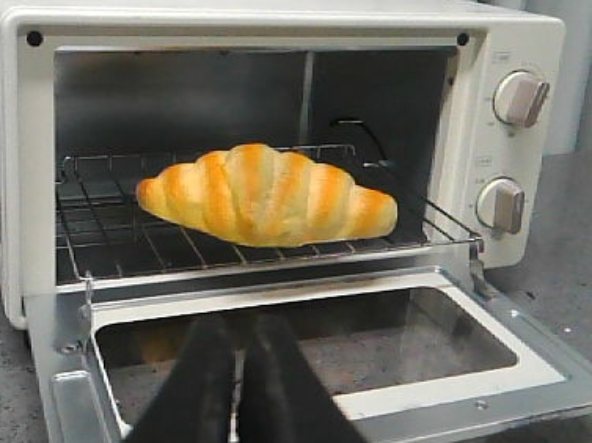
[request] In the real world, how long is the bread at (252,195), in millimeters? Format: JSON
[reply] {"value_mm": 152}
[request] To pick up the bread at (252,195), how wide is it across, in millimeters? Format: JSON
[reply] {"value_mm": 59}
